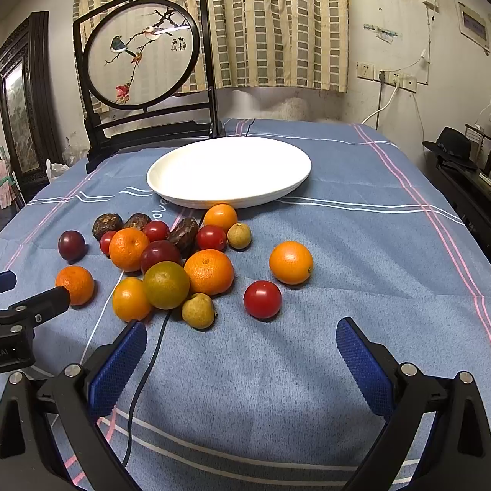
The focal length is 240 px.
After turning this image a quarter turn counterclockwise, is the cherry tomato located at [262, 298] below or above the greenish orange located at [166, 283]?
Above.
If the image is given a quarter turn counterclockwise, would the lone tangerine located at [76, 283] end up above or below the small pear-like fruit located at [198, 310]?
Below.
Which half of the picture (right or left) would you mask so that the lone tangerine located at [76, 283] stays visible?
Right.
For the greenish orange located at [166, 283] to be deleted by the crop, which half of the frame should be trimmed off, left or right?
Left.
